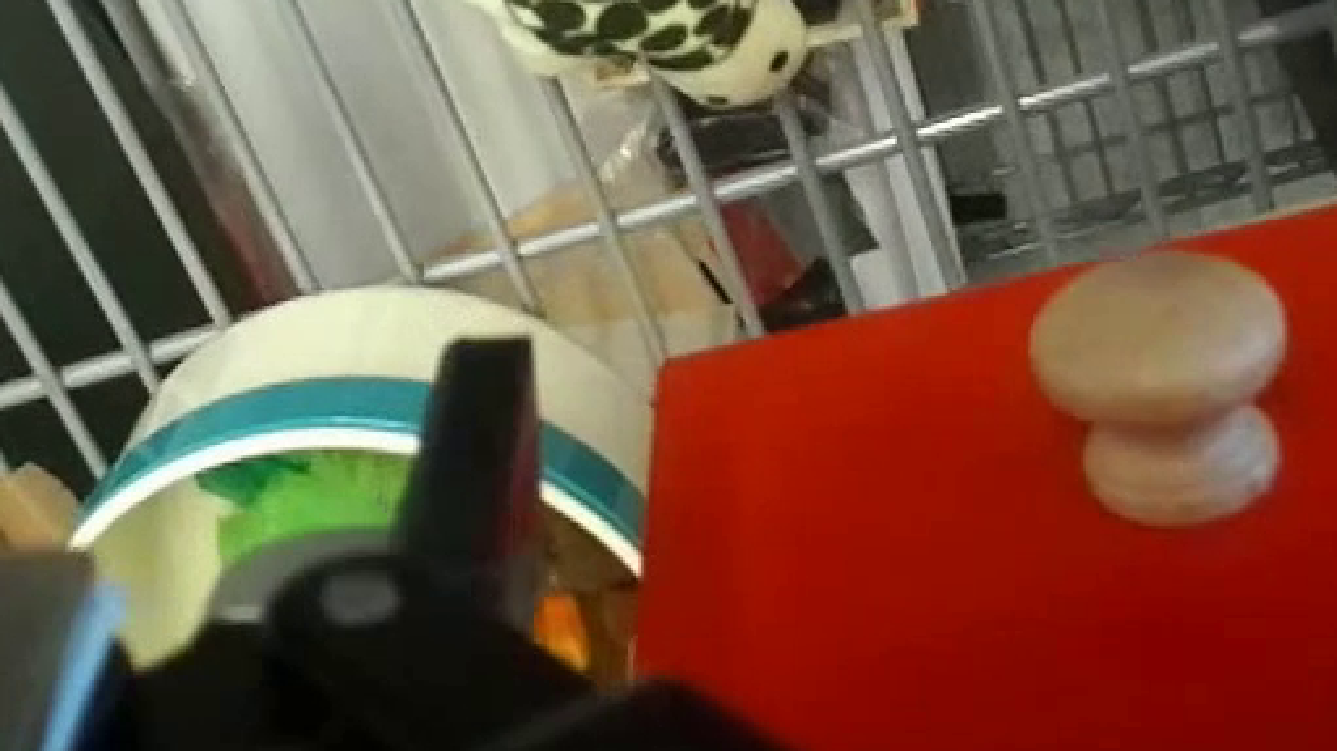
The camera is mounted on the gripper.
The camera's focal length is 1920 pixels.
Prompt: Gust hitting the round wooden knob on its outward-facing side: would it move right or left in the photo?
[1] right
[2] left
Response: [2] left

Prompt: Pulling the round wooden knob toward the side edge of the photo it's closest to: right or left?
[1] left
[2] right
Response: [2] right

